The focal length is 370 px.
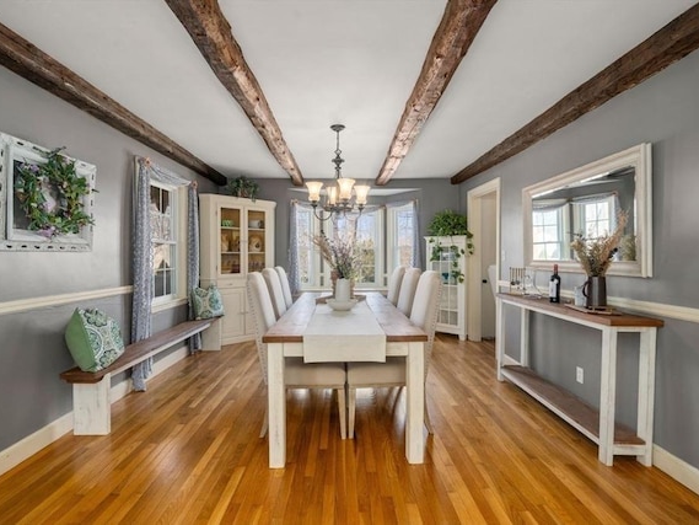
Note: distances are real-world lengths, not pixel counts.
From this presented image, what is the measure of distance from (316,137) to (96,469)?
322 centimetres

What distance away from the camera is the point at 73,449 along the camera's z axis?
2432mm

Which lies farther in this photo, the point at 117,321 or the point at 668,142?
the point at 117,321

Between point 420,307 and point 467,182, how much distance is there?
3558 millimetres

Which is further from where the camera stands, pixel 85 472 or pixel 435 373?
pixel 435 373

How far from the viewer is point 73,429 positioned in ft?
8.76

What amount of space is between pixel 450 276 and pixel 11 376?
4.78m

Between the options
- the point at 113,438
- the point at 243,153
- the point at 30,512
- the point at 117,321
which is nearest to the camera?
the point at 30,512

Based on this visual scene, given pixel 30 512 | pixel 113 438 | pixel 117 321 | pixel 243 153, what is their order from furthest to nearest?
1. pixel 243 153
2. pixel 117 321
3. pixel 113 438
4. pixel 30 512

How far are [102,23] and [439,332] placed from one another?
523 centimetres

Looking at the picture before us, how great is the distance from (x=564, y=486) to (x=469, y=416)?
35.3 inches

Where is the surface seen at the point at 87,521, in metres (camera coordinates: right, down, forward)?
(-1.24, 1.23, 1.76)

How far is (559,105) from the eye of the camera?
300 centimetres

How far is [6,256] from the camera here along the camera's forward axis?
2.22 m

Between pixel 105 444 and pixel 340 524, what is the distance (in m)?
1.77

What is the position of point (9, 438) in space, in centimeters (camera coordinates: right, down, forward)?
(-204, 105, 222)

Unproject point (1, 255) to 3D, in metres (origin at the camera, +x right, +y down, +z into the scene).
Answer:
(-2.06, -0.04, 2.19)

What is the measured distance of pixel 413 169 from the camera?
17.3 ft

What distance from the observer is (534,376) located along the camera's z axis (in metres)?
3.40

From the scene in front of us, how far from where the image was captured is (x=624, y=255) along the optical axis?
2.50 meters

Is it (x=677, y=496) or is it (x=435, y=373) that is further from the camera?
(x=435, y=373)

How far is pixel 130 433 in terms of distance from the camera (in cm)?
264

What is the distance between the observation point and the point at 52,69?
2318mm
